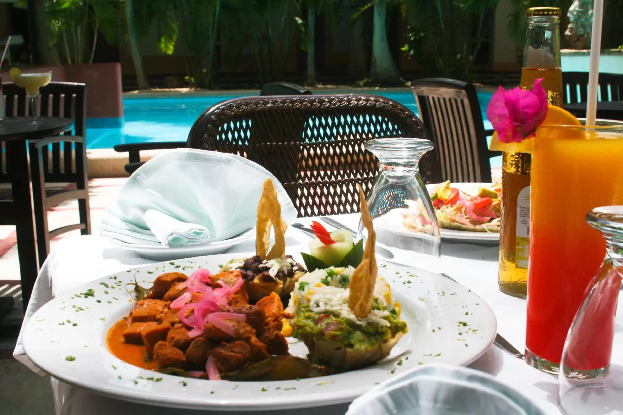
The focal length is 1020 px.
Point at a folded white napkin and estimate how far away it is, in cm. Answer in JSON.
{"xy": [190, 199], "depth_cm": 100.9}
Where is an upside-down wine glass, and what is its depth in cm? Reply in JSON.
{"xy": [402, 198], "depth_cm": 83.0}
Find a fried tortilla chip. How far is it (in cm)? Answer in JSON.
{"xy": [364, 268], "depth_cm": 66.2}
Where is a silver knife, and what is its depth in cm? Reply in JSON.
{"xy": [498, 336], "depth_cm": 71.3}
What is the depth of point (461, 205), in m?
0.993
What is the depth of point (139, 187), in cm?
100.9
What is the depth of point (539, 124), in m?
0.652
